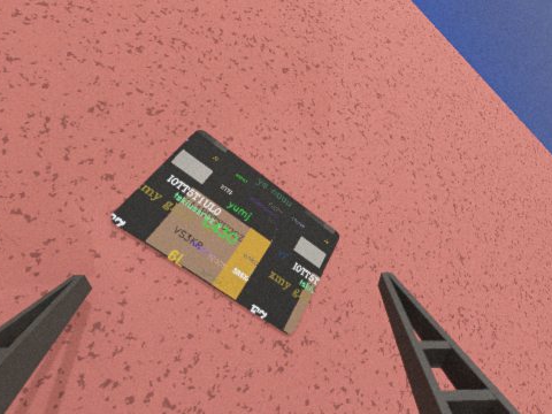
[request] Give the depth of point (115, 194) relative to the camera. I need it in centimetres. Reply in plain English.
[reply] From the viewpoint of this photo, point (115, 194) is 10.8 centimeters away.
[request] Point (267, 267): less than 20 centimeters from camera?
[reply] Yes.
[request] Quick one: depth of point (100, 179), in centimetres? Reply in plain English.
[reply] From the lens, point (100, 179) is about 10.8 centimeters away.
